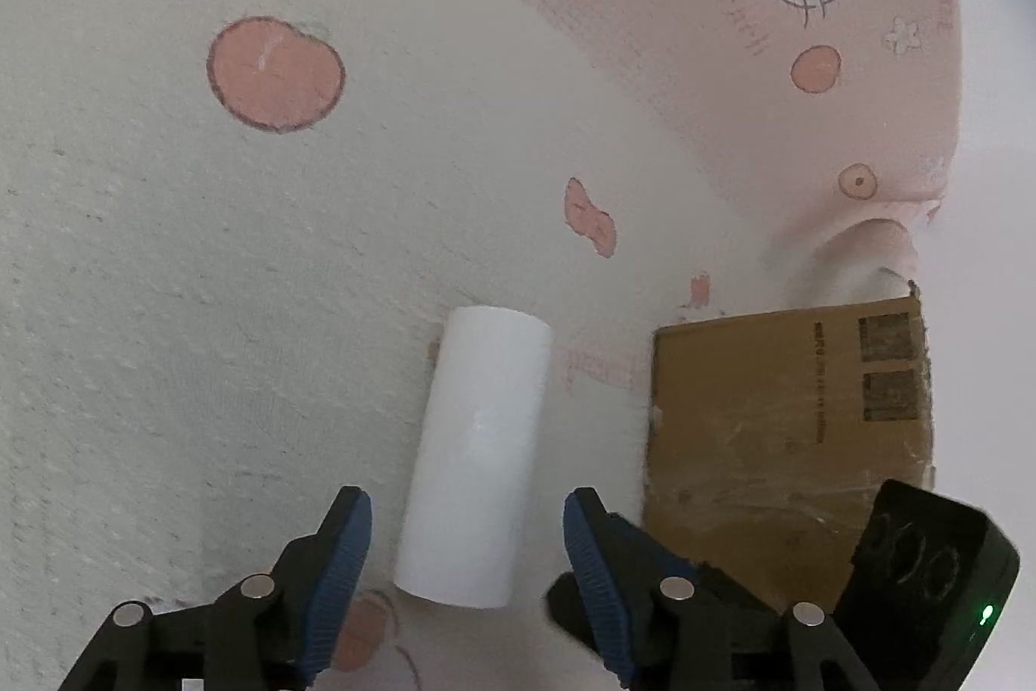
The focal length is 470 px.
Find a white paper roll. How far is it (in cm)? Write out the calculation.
Pixel: (465, 518)
Edges: (448, 604), (499, 308)
Apparent size = √((499 − 448)² + (604 − 308)²) = 300 px
Physical size ≈ 10.0 cm
Depth = focal length × physical size / apparent size = 470 × 10.0 / 300 = 15.7 cm
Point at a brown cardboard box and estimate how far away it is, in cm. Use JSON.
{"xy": [784, 419], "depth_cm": 22.4}
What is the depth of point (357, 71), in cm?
14.6
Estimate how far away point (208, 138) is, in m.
0.110
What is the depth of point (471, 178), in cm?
18.4
